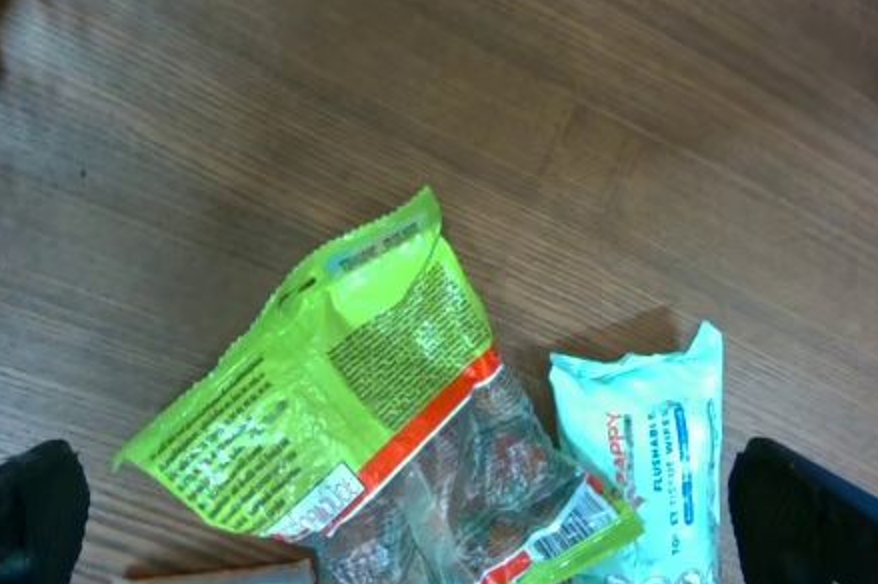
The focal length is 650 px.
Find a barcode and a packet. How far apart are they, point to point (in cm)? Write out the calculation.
Barcode: at (591, 517), depth: about 25.6 cm
Packet: at (639, 405), depth: about 26.2 cm
Offset in the image plane: about 4.8 cm
Depth offset = 26.2 - 25.6 = 0.6 cm
Distance = sqrt(offset in the image plane^2 + depth offset^2) = sqrt(4.8^2 + 0.6^2) = 4.8 cm
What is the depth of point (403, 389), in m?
0.240
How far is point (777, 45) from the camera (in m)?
0.306
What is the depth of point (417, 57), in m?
0.269
